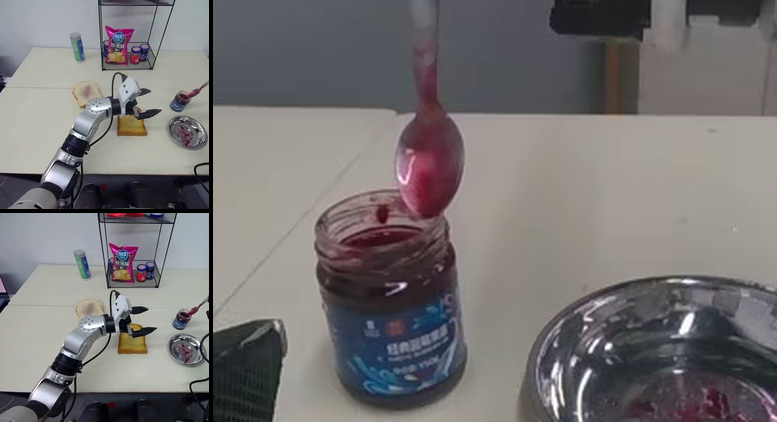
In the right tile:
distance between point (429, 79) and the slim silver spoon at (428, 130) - 0.018 m.
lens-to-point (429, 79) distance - 0.259 m.
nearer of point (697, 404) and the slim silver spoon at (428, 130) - The slim silver spoon at (428, 130).
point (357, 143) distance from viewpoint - 0.596 m.
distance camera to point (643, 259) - 0.414 m.
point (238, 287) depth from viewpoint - 0.414 m.
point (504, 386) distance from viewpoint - 0.326 m.
